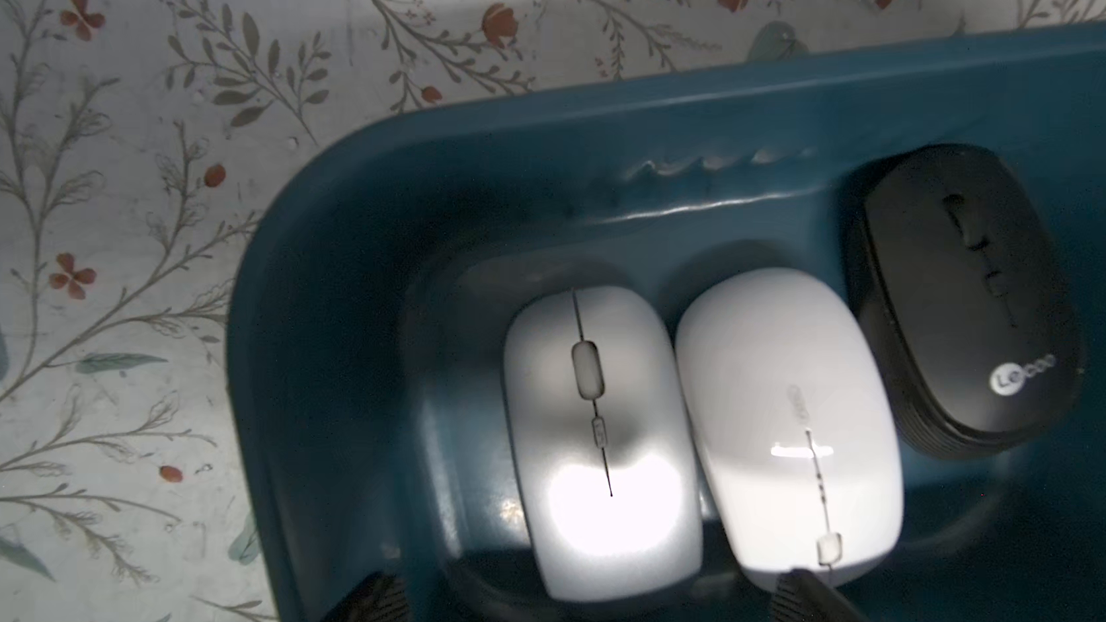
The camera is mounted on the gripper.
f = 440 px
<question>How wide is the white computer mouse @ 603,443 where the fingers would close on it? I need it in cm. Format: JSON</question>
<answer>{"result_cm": 5.5}</answer>
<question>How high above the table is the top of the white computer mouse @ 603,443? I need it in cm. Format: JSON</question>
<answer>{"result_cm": 2.9}</answer>
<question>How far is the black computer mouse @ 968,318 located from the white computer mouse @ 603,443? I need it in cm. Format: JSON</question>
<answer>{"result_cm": 11.5}</answer>
